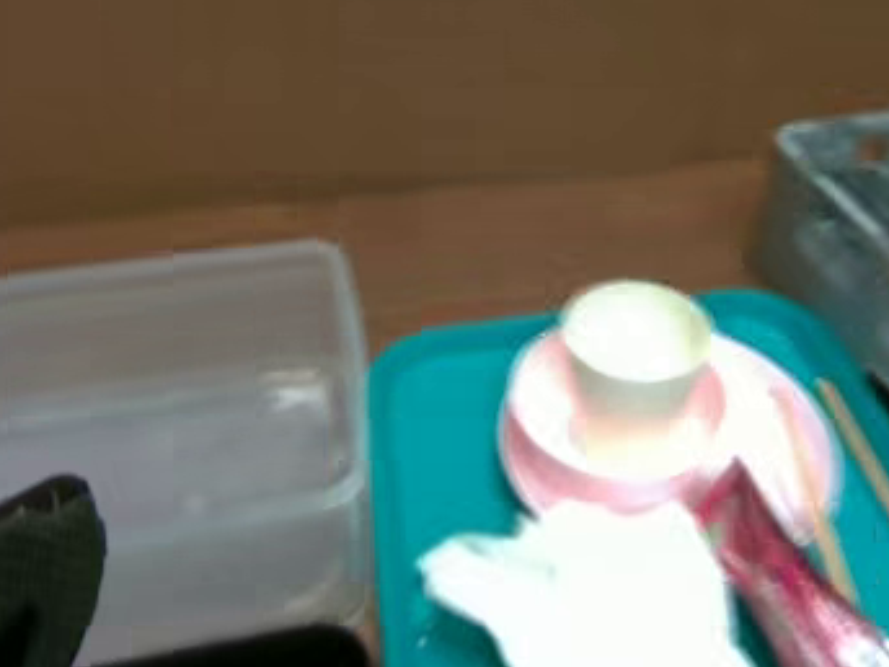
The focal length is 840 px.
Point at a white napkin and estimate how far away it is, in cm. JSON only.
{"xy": [598, 598], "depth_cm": 39.1}
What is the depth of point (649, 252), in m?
0.657
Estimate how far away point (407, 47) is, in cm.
66.3
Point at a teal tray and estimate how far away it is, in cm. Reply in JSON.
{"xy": [443, 495], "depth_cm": 46.8}
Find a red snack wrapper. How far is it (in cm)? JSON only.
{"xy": [781, 580], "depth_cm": 38.3}
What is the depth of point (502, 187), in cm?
73.6
